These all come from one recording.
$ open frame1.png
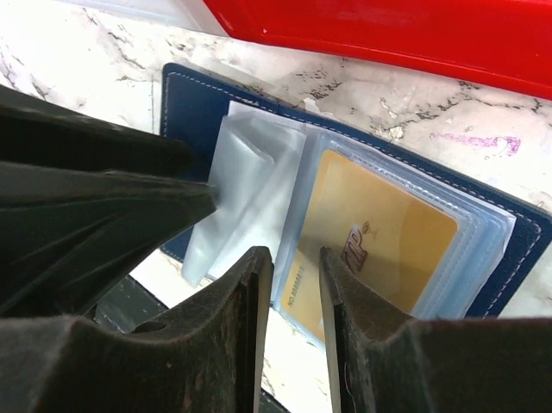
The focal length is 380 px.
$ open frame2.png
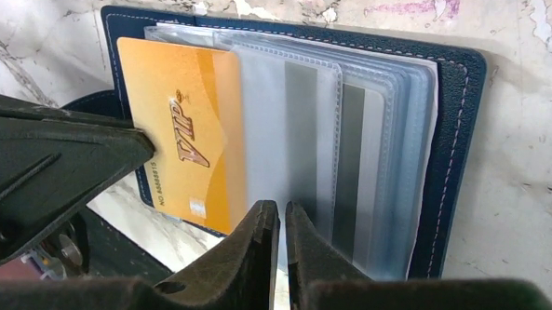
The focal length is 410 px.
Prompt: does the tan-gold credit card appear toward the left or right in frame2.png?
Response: left

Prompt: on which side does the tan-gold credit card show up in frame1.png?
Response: right

